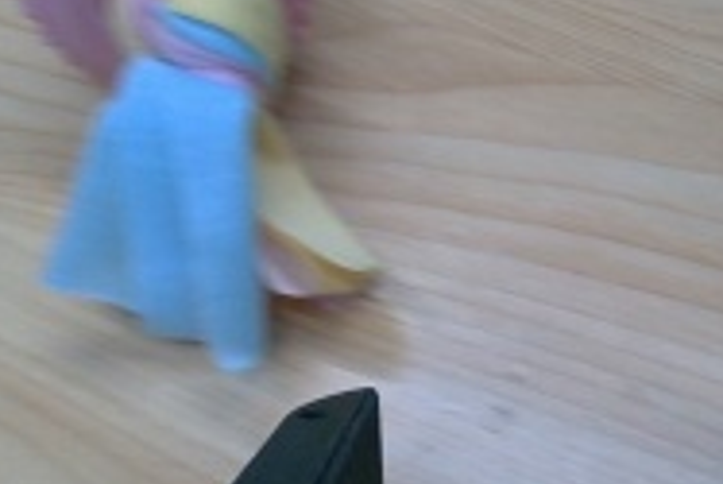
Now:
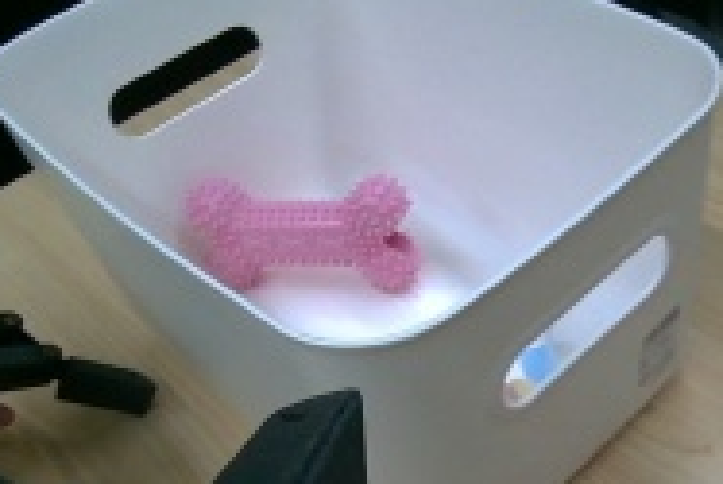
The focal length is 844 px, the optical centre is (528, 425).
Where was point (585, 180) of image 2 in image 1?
out of view
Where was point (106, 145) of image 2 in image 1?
out of view
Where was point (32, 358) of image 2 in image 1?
out of view
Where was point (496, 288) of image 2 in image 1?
out of view
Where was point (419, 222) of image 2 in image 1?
out of view
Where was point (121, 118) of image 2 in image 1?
out of view
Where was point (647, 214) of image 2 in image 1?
out of view
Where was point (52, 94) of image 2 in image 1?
out of view
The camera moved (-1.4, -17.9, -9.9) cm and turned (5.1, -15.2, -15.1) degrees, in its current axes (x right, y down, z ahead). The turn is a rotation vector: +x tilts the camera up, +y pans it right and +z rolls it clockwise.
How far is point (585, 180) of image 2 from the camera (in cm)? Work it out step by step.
Match in image 1: out of view, so can't triangulate
Depth ≈ 37.3 cm
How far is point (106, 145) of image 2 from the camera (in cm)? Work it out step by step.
Match in image 1: out of view, so can't triangulate
Depth ≈ 38.3 cm
